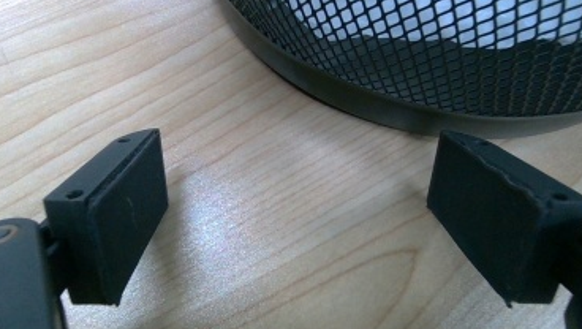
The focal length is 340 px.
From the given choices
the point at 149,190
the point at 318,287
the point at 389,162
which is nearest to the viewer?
the point at 149,190

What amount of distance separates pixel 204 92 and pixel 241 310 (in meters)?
0.10

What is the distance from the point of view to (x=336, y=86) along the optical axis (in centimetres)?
15.3

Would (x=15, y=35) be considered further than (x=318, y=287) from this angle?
Yes

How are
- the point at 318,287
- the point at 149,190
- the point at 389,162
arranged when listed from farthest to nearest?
the point at 389,162 → the point at 318,287 → the point at 149,190

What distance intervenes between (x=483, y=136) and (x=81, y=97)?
191mm

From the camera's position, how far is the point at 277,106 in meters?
0.17

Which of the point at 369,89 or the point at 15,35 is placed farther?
the point at 15,35

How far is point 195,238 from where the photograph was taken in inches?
5.45

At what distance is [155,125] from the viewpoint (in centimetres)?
15.7

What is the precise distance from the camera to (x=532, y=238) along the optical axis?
76 mm

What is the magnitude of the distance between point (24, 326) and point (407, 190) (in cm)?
13.8

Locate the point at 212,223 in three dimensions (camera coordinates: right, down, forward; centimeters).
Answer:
(-3.2, 2.4, 14.1)

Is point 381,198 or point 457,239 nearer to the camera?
point 457,239

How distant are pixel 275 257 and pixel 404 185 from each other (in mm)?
64

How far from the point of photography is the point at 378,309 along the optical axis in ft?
0.43

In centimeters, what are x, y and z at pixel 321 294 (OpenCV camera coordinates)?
(1.2, 5.0, 13.3)

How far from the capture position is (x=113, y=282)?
7.6cm

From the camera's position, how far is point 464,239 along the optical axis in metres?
0.10

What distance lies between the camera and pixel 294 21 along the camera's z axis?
0.500 feet

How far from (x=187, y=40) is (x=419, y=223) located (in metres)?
0.15

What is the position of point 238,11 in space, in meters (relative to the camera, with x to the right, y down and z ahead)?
(-0.025, -0.073, 0.161)

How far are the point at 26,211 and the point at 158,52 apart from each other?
0.312 ft
